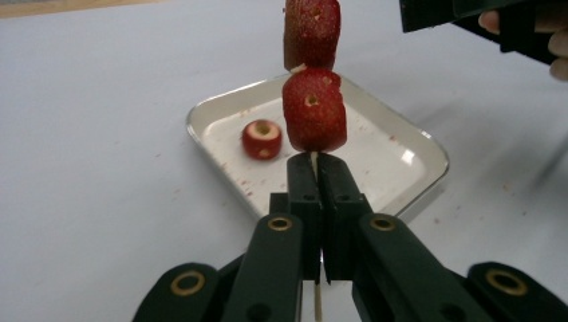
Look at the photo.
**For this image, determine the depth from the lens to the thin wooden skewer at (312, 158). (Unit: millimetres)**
approximately 100 mm

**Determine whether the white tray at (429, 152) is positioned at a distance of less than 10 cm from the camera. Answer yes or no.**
no

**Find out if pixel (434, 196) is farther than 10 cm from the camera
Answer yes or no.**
yes

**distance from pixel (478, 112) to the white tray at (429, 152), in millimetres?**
approximately 120 mm

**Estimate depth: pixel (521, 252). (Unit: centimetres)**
approximately 18.3 cm

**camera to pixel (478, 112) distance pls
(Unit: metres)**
approximately 0.293 m

